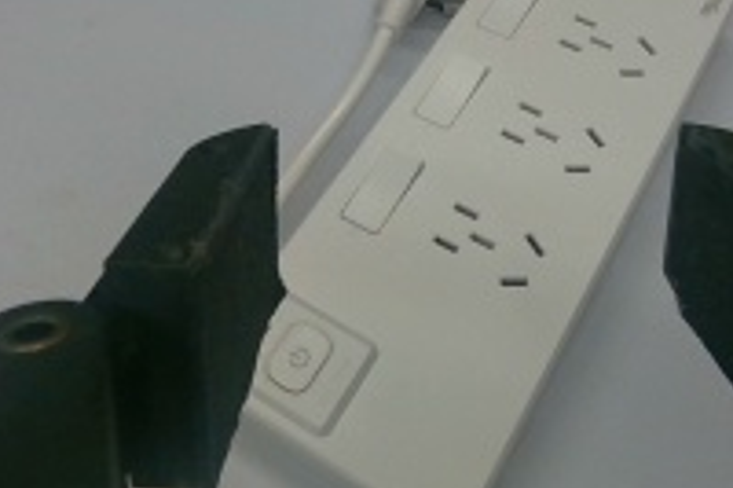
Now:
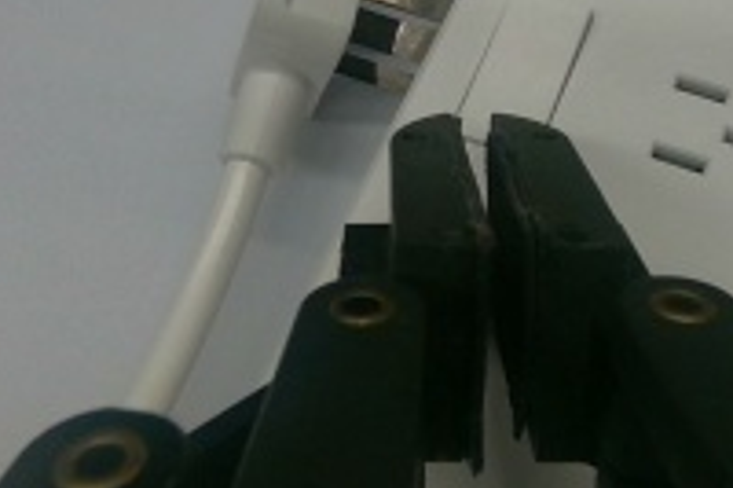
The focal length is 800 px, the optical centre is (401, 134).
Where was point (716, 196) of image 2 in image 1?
[582, 60]
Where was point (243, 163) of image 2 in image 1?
[386, 28]
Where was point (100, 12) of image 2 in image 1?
out of view
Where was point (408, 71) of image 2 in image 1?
[456, 8]
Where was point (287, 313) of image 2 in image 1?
[389, 105]
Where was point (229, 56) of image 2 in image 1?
out of view
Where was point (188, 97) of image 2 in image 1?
[346, 10]
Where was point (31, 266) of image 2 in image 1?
[266, 73]
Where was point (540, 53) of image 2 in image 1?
out of view
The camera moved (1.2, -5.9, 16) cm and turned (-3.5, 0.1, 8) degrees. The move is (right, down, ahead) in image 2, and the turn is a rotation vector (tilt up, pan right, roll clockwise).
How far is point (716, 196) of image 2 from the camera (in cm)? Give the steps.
Match in image 1: (582, 60)
Lens distortion: small
Without the rotation = (582, 60) rotated by (3.5, -0.1, -8) degrees = (566, -14)
Shift in y = -14 - 196 = -210 px
Pixels from centre = -14 - 134 = -148 px
Depth = (focal length * move down - pixels from centre * move ahead) / shift = (800 * (-5.9) - (-148) * 16) / (-210) = (-4720 - (-2368)) / (-210) = -2352 / (-210) = 11.2 cm
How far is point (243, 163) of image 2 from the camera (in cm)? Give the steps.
Match in image 1: (386, 28)
Lens distortion: small
Without the rotation = (386, 28) rotated by (3.5, -0.1, -8) degrees = (366, -19)
Shift in y = -19 - 163 = -182 px
Pixels from centre = -19 - 134 = -153 px
Depth = (focal length * move down - pixels from centre * move ahead) / shift = (800 * (-5.9) - (-153) * 16) / (-182) = (-4720 - (-2448)) / (-182) = -2272 / (-182) = 12.5 cm
